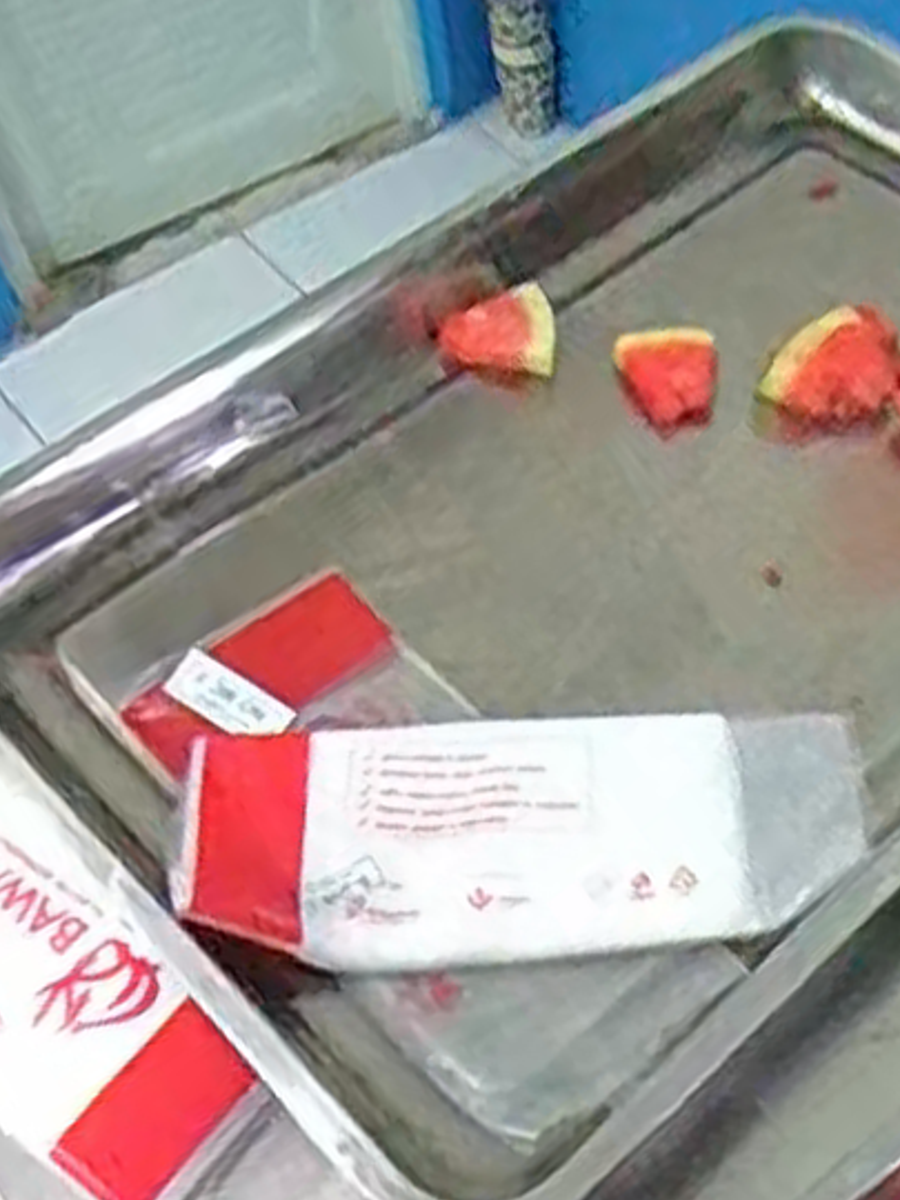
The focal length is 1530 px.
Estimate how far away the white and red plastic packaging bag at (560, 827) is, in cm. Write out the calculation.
Edge pixels: (173, 862), (866, 827)
Real size ≈ 26.7 cm
Size in the image = √((866 - 173)² + (862 - 827)²) = 694 px
Distance from the camera = focal length · real size / size in the image = 1530 · 26.7 / 694 = 58.9 cm
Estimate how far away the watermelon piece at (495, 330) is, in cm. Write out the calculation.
Edge pixels: (436, 332), (556, 332)
Real size ≈ 6.2 cm
Size in the image = 556 - 436 = 120 px
Distance from the camera = focal length · real size / size in the image = 1530 · 6.2 / 120 = 79.0 cm
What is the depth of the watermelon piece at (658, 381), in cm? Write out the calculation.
Edge pixels: (666, 327), (666, 435)
Real size ≈ 5.3 cm
Size in the image = 435 - 327 = 108 px
Distance from the camera = focal length · real size / size in the image = 1530 · 5.3 / 108 = 75.1 cm
